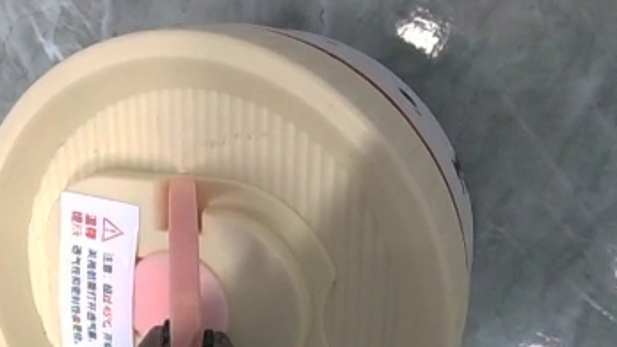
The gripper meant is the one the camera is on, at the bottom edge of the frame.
1. Determine whether the round cream lunch box at [367, 239] is within 90 mm of the end-effector fingertips.
yes
